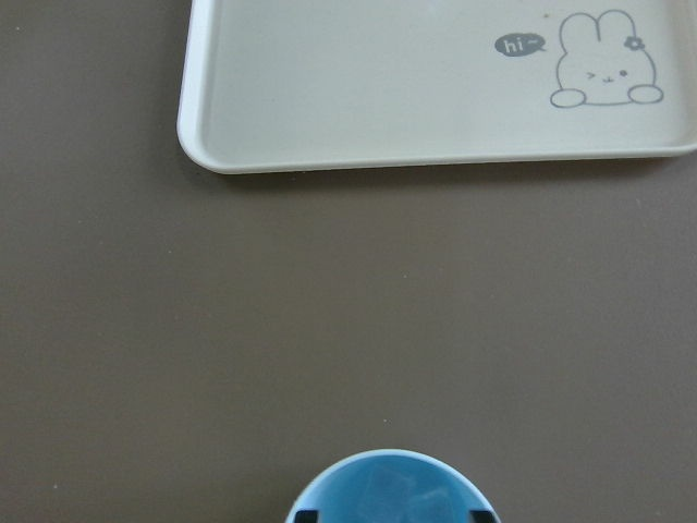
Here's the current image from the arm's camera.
Seen from the camera, the spot at (x=515, y=157) lies at a depth of 270 millimetres.
Looking at the spot at (x=126, y=135) and the spot at (x=545, y=433), what sits nearer the lens is the spot at (x=545, y=433).
Weighing the spot at (x=429, y=501) against the spot at (x=503, y=117) for camera distance, the nearer is the spot at (x=429, y=501).
Seen from the camera, the spot at (x=256, y=316) lies at a depth of 275 millimetres.
